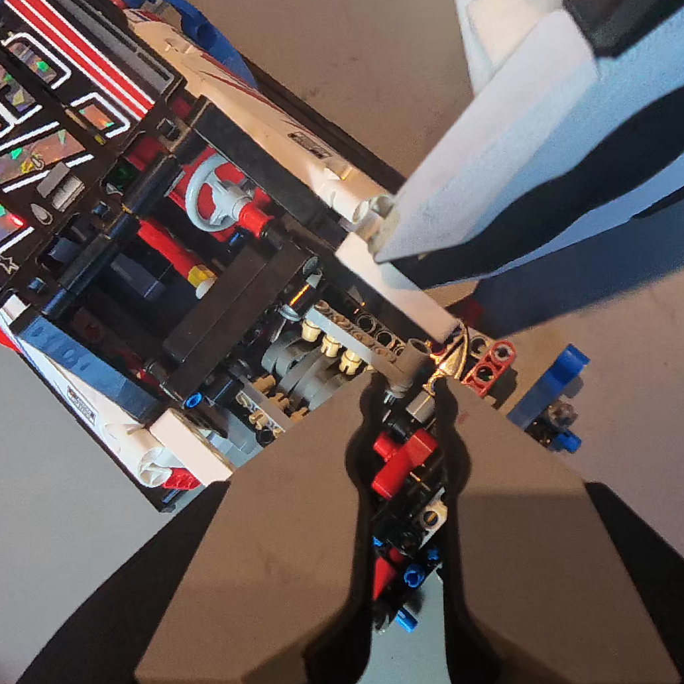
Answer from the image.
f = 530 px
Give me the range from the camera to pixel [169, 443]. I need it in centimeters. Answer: 15.0 centimeters.
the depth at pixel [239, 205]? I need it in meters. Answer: 0.157 meters.
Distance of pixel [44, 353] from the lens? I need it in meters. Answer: 0.146 meters.
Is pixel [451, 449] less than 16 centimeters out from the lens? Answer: Yep.
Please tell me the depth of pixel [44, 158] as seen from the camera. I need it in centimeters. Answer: 15.0 centimeters.
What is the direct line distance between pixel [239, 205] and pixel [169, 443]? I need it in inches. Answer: 2.6 inches.
